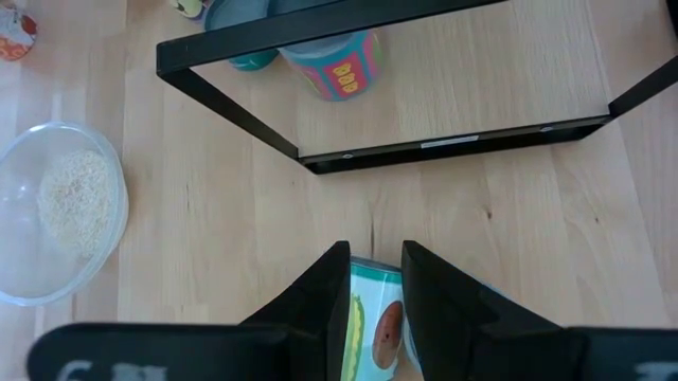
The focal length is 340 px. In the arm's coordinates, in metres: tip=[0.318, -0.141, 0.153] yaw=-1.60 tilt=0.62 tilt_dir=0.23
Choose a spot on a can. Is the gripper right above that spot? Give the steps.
Can: pixel (375, 308)
Going straight down, the gripper lands at: (394, 270)
Gap right in the image ≈ -0.009 m
Gap up in the image ≈ -0.024 m
Image right, in the arm's axes = (cos(yaw), sin(yaw)) = (cos(-1.60), sin(-1.60)) = (-0.029, -1.000)
Image up, in the arm's axes = (-sin(yaw), cos(yaw)) = (1.000, -0.029)
Move = gap right × image right + gap up × image up = -0.009 × (-0.029, -1.000) + (-0.024) × (1.000, -0.029) = (-0.024, 0.010) m
Target = tip + move = (0.318, -0.141) + (-0.024, 0.010) = (0.294, -0.131) m
Length of the move = √((-0.024)² + 0.010²) = 0.026 m
Lined up (within 0.02 m)? 0.026 ≥ 0.02, so no
